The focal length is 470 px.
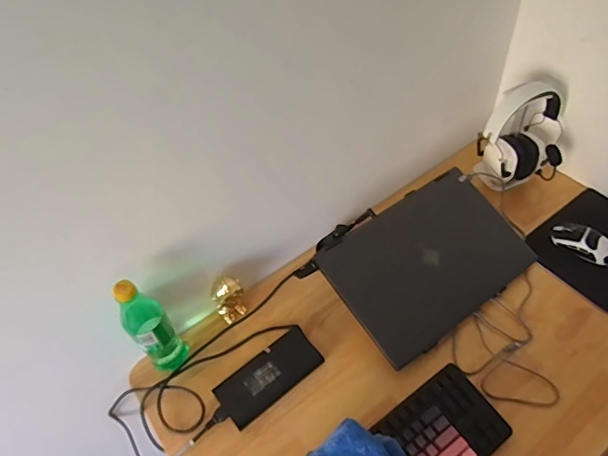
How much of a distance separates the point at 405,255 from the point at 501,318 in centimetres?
20.9

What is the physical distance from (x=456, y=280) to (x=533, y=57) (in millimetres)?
512

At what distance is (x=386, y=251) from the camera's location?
0.88 meters

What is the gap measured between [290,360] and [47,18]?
1.04 meters

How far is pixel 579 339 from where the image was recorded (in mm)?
800

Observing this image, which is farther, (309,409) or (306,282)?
(306,282)

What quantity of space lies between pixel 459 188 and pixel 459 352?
1.063 feet

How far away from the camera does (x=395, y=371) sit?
0.79m

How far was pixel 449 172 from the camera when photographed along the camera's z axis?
3.119 ft

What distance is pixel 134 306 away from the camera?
72.4 centimetres

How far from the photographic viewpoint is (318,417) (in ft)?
2.49

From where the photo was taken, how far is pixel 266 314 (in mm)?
904

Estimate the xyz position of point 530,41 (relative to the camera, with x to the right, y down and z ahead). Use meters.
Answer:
(0.468, -0.385, 0.950)

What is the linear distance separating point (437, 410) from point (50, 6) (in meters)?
1.26

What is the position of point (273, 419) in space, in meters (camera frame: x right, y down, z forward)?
(-0.050, 0.314, 0.772)

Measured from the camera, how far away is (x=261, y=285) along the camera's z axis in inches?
36.84

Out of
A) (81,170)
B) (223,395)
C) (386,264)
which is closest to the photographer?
(223,395)

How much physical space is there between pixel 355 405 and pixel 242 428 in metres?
0.18

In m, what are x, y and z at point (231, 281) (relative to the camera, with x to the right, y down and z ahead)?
(-0.128, 0.095, 0.840)

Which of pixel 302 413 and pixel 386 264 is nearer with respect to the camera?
pixel 302 413

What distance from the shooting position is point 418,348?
818 millimetres

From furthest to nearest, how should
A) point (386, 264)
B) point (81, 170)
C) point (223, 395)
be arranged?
point (81, 170) > point (386, 264) > point (223, 395)

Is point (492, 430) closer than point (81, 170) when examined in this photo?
Yes
